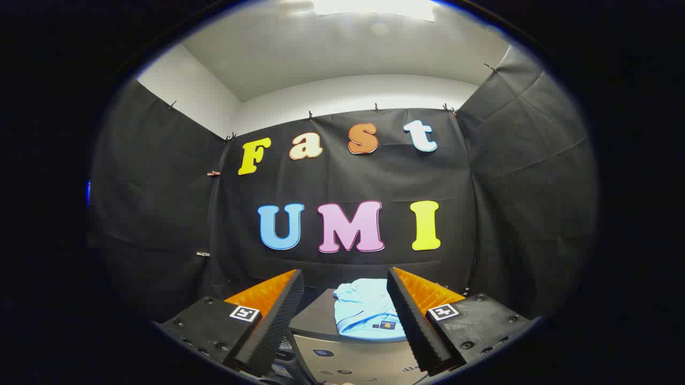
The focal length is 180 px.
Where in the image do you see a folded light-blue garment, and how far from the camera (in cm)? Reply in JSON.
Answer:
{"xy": [367, 310], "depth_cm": 34.8}

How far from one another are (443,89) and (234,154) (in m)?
2.337

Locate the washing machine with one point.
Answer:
(343, 359)

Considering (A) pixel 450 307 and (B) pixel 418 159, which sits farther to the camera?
(B) pixel 418 159

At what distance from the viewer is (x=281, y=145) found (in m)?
1.173

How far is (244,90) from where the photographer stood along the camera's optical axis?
1.753 metres

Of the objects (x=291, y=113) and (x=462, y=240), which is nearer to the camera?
(x=462, y=240)

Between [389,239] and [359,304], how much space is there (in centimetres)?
52.2

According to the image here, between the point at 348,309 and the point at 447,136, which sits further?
the point at 447,136

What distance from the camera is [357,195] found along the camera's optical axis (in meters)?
0.968

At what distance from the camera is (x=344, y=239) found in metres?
0.908

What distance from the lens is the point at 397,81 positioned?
153.3 centimetres

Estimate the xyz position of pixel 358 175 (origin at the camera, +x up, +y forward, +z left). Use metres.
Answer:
(0.159, 1.003, -0.063)

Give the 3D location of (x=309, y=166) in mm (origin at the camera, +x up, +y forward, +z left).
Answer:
(241, 1075, 240)

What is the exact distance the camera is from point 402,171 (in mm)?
966

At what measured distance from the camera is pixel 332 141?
1.105 meters

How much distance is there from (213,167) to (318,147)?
97.4 cm

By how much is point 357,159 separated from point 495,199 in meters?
0.855

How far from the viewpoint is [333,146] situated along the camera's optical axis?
3.584 feet
